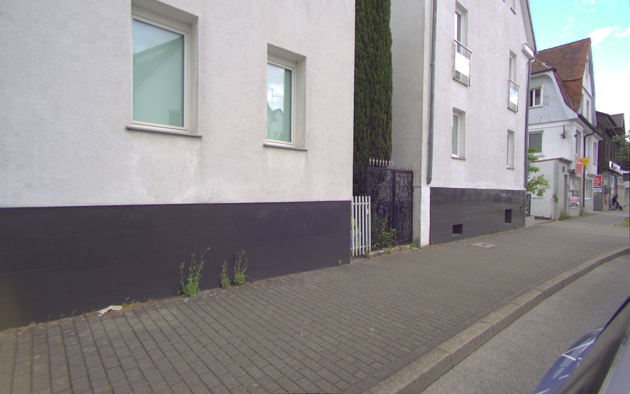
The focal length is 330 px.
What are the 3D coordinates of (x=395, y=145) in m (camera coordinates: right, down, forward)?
(2.28, -1.23, 8.71)

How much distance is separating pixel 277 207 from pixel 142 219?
191cm

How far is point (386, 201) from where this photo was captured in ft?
24.5

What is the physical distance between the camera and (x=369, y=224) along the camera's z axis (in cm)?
684

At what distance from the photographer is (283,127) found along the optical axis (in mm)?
5454

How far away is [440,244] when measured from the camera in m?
8.40

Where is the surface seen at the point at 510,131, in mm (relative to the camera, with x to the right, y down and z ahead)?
(7841, -2326, 12823)

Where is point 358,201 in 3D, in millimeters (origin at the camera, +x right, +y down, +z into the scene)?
(1133, 185, 7755)

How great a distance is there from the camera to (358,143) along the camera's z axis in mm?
7544

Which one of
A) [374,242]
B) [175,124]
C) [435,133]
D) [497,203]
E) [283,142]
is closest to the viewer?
[175,124]

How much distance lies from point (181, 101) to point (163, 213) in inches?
58.2

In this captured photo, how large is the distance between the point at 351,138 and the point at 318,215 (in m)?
1.63

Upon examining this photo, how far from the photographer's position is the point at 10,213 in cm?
299

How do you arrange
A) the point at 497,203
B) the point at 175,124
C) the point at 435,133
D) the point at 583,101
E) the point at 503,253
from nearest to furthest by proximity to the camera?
the point at 175,124
the point at 503,253
the point at 435,133
the point at 497,203
the point at 583,101

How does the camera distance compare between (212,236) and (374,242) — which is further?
(374,242)

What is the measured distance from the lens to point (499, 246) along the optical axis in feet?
27.8

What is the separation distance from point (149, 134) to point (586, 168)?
29268 millimetres

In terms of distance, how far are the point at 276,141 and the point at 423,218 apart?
4653 mm

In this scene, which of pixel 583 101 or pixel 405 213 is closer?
pixel 405 213

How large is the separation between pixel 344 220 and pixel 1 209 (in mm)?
4634

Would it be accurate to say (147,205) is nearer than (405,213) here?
Yes

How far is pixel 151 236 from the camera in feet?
12.5

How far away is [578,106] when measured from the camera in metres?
21.1
